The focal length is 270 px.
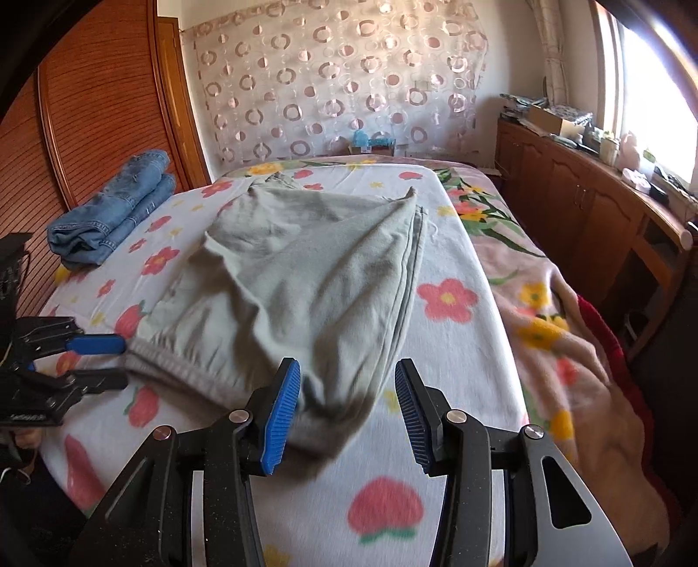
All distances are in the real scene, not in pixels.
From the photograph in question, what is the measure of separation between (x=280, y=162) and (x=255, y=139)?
0.779m

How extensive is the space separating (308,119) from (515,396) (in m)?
2.147

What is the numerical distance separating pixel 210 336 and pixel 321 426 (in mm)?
77

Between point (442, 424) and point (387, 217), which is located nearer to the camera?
point (442, 424)

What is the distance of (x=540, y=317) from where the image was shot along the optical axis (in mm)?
451

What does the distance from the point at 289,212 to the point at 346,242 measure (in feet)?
0.249

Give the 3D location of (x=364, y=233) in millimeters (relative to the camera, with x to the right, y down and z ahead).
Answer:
(13, -50, 197)

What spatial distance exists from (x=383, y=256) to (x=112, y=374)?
0.185m

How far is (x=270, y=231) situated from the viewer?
0.691 ft

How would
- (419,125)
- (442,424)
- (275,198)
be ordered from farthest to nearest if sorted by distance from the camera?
(419,125), (275,198), (442,424)

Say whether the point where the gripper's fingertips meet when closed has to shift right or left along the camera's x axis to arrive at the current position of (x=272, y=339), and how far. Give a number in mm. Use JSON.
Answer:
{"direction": "left", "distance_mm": 38}

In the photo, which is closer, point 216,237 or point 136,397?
point 136,397

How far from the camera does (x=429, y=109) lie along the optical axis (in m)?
1.581

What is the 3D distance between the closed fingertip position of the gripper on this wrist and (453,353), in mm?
57

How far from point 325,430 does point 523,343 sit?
43.8cm

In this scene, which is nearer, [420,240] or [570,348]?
[420,240]

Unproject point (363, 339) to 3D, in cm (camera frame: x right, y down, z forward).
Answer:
(0.8, 1.8, 13.1)

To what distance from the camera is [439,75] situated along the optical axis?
137.5 cm

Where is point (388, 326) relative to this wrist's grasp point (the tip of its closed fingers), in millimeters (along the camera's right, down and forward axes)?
(20, -24, 7)

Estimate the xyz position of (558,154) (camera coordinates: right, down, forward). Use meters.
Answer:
(1.142, -0.791, 1.002)

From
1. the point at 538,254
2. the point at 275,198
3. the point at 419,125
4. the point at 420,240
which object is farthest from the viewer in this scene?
the point at 419,125

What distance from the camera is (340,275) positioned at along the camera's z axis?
164 millimetres

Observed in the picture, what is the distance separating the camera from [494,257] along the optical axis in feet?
1.969

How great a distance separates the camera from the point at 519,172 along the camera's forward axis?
144.7 cm

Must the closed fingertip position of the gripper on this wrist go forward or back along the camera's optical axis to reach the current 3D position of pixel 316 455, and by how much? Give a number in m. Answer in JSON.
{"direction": "back", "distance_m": 0.024}

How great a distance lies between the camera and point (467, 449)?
0.060 m

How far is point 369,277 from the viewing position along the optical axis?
6.38 inches
